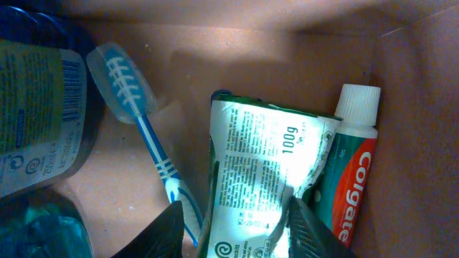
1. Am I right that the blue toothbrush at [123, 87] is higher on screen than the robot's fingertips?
Yes.
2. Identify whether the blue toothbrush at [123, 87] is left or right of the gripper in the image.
I'm going with left.
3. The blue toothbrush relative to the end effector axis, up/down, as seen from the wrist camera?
It's 1.8 inches up.
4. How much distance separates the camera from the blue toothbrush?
It's roughly 4.1 inches from the lens.
